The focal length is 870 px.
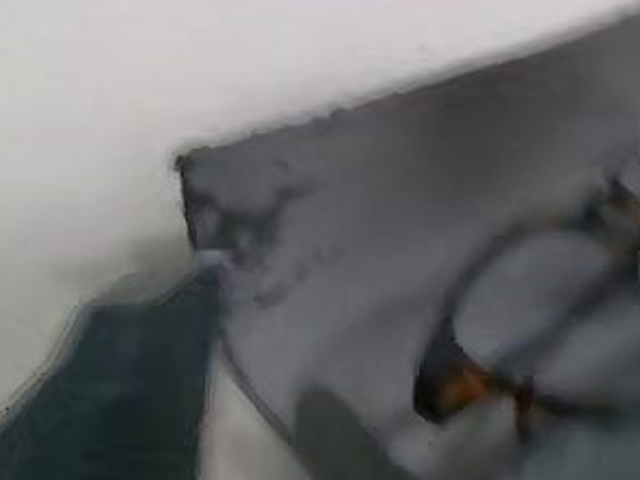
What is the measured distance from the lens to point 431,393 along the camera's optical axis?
182 mm

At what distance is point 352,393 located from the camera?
0.182 meters

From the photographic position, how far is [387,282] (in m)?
0.204

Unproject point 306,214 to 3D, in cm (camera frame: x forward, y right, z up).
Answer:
(19.0, -0.3, 0.6)

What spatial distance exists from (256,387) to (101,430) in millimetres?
117

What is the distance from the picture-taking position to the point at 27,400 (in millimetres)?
73

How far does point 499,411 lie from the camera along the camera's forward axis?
0.588ft

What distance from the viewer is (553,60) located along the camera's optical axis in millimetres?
212

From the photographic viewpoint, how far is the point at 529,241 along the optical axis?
21.8 centimetres

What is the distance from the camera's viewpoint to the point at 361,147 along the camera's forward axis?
0.624 feet

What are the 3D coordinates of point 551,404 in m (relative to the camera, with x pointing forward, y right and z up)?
(0.180, 0.049, -0.035)

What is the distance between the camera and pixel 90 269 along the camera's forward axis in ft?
0.704

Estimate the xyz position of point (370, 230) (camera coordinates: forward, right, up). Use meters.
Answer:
(0.202, 0.012, 0.002)

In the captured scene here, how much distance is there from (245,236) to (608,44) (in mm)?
111

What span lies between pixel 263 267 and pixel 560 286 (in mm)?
73
